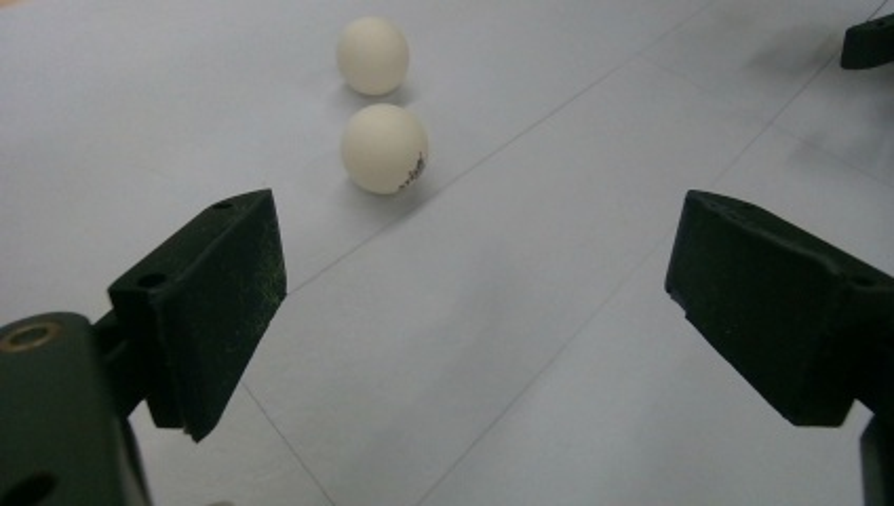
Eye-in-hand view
Operator: Can I get the width of the white ball at (382, 140)?
Robot: ~3.7 cm.
